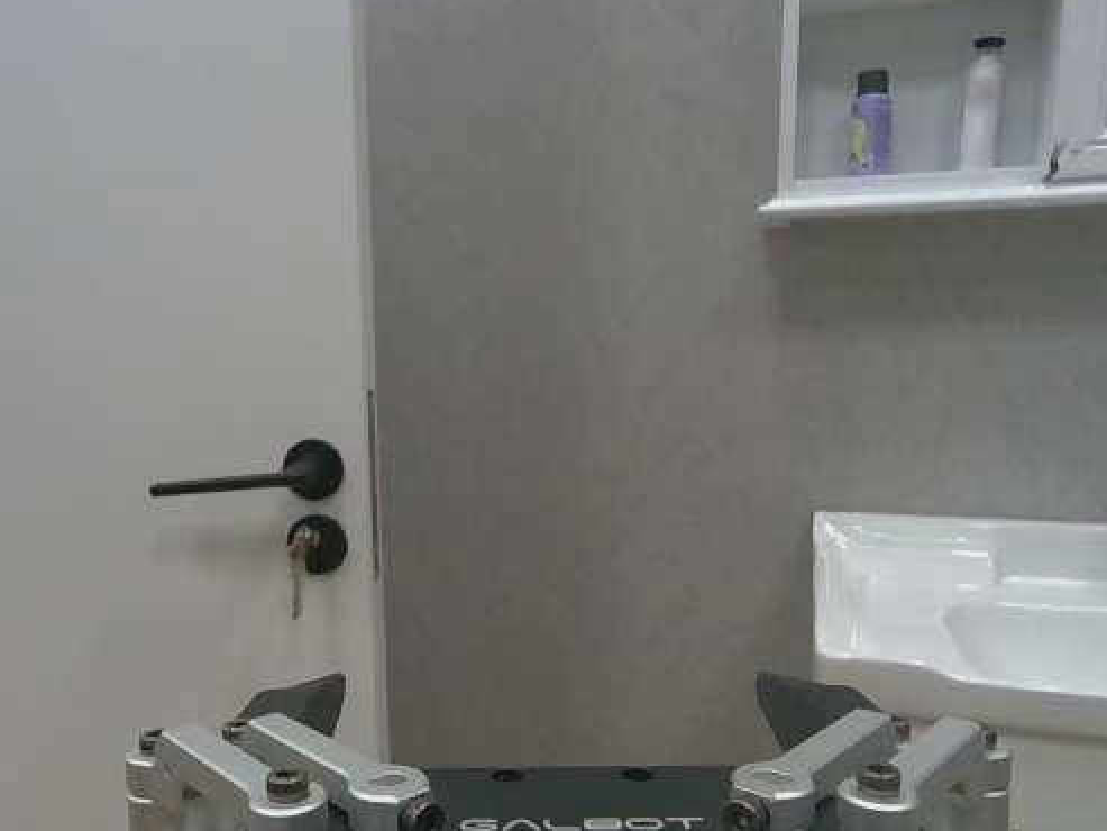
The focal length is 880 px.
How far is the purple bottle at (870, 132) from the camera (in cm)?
100.0
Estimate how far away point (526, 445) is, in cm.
124.7
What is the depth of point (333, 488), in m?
0.671
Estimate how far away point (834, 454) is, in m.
1.112
